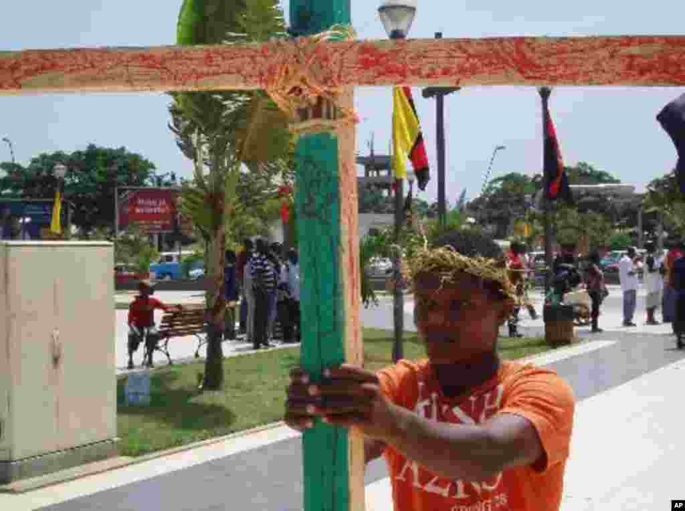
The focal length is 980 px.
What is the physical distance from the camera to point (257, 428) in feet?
29.6

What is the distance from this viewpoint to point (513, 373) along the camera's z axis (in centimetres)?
224

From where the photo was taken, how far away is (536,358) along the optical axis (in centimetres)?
1422

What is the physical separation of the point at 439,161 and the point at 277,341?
5902mm

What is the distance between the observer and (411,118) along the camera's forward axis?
11914 millimetres

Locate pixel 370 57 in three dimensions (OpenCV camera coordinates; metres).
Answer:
(0.06, -0.39, 1.95)

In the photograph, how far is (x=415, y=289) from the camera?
2.20 m

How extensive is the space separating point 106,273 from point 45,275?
0.65 meters

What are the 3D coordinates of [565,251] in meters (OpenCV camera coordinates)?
(4.04, -0.07, 17.80)

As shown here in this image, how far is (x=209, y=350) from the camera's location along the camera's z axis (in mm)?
10812

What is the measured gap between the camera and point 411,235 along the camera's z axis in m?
2.52

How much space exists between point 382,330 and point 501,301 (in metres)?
16.5

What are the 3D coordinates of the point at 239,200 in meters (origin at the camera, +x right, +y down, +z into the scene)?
(-1.25, -0.66, 11.84)

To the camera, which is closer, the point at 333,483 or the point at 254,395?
the point at 333,483

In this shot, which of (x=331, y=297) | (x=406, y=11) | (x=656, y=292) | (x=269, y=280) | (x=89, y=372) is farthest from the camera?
(x=656, y=292)

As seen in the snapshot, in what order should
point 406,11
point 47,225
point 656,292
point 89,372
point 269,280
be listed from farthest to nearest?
point 47,225 > point 656,292 > point 269,280 > point 406,11 > point 89,372

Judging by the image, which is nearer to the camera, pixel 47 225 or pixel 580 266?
pixel 580 266

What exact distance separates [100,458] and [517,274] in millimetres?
5772

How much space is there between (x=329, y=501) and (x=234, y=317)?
15.6 m

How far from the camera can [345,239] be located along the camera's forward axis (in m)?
1.92

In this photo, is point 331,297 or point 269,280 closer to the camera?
point 331,297

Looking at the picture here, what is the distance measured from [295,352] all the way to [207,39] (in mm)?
5411

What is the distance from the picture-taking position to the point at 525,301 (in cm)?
245
